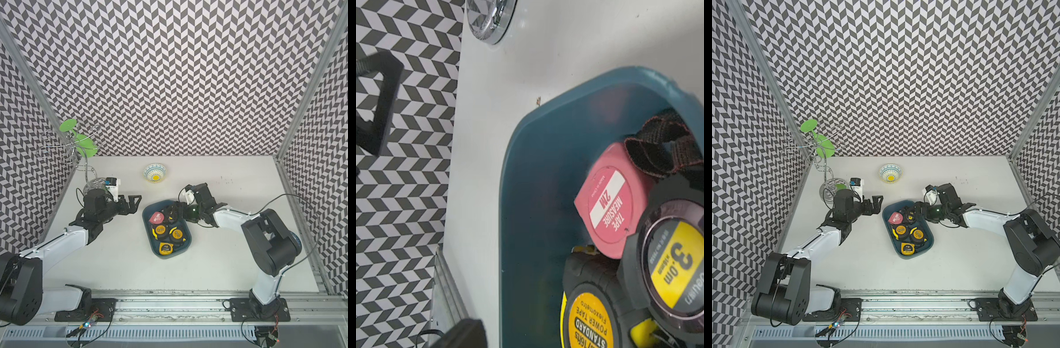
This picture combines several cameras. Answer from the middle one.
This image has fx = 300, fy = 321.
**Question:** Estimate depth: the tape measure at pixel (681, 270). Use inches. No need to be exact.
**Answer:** 5 in

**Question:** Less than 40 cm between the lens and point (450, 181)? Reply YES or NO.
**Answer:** NO

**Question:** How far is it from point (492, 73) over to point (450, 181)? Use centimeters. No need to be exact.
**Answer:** 24 cm

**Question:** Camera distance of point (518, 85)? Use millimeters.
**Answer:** 339 mm

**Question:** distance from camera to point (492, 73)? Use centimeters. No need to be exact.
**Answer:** 42 cm

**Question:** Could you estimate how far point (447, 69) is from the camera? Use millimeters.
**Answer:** 583 mm

